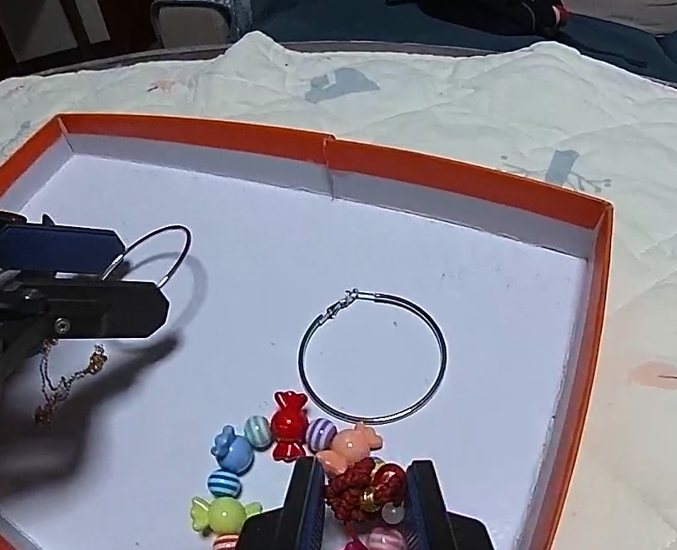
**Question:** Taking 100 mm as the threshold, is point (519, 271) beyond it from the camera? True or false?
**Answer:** True.

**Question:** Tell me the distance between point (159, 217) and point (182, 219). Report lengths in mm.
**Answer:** I get 13 mm.

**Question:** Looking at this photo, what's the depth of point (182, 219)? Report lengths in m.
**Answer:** I'd estimate 0.230 m.

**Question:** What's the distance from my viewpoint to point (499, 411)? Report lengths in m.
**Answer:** I'd say 0.151 m.

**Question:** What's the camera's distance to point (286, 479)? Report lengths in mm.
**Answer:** About 145 mm.

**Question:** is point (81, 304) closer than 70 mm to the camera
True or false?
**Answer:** False.

